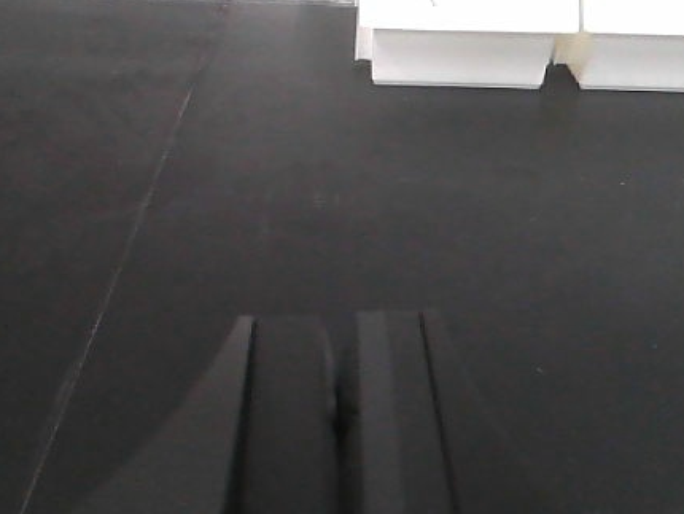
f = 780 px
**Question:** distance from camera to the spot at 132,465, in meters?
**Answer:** 0.08 m

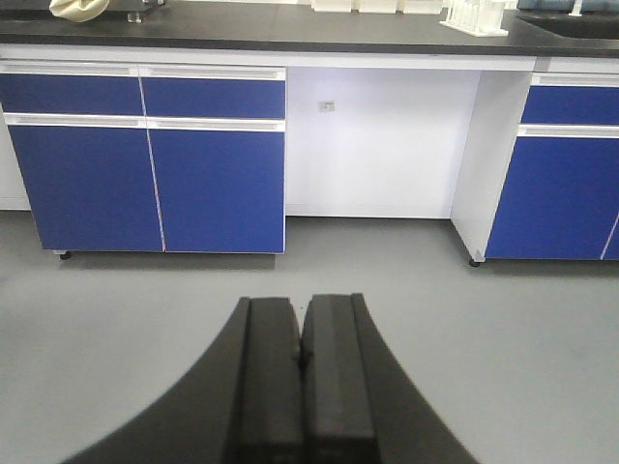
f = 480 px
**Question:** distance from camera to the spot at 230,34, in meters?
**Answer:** 1.27 m

